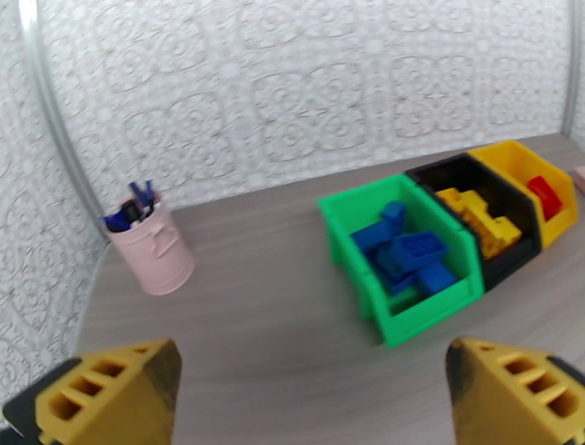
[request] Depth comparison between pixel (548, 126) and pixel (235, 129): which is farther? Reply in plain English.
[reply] It would be pixel (548, 126).
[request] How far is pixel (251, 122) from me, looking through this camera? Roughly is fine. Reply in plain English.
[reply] Roughly 502 millimeters.
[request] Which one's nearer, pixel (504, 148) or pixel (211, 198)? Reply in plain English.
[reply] It looks like pixel (504, 148) is nearer.
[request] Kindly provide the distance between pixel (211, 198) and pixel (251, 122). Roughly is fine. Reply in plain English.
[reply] My estimate is 173 millimeters.
